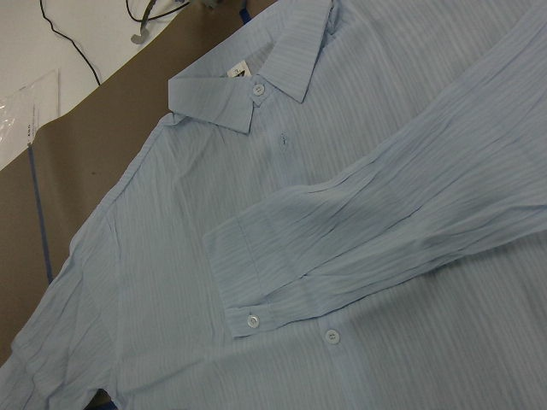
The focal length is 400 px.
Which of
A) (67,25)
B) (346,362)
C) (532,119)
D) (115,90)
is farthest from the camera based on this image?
(67,25)

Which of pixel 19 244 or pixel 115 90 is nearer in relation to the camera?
pixel 115 90

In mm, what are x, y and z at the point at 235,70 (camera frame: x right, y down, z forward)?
(-43, -148, 439)

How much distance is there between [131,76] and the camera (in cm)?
52.3

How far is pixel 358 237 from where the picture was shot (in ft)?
1.121

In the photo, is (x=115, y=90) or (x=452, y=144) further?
(x=115, y=90)

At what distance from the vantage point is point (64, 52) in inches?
31.31

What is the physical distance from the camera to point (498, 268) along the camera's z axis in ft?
0.945

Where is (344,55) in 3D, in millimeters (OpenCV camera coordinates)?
(66, -142, 377)

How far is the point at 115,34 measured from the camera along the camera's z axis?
71.9 centimetres

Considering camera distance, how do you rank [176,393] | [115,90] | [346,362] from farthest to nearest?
[115,90], [176,393], [346,362]

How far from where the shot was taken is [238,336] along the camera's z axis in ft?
1.264

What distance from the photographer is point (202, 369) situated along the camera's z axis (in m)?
0.400

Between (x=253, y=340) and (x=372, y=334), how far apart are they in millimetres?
115

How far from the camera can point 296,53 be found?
40.3 centimetres

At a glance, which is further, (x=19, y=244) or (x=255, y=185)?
(x=19, y=244)

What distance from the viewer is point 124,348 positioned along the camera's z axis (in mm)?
454

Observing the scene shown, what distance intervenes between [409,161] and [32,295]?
20.81 inches

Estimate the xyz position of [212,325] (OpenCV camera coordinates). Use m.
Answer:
(-0.063, 0.125, 0.403)

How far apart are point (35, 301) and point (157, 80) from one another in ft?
1.140

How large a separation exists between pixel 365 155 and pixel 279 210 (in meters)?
0.097

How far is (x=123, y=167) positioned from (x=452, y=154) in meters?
0.384

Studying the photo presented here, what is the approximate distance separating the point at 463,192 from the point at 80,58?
746mm
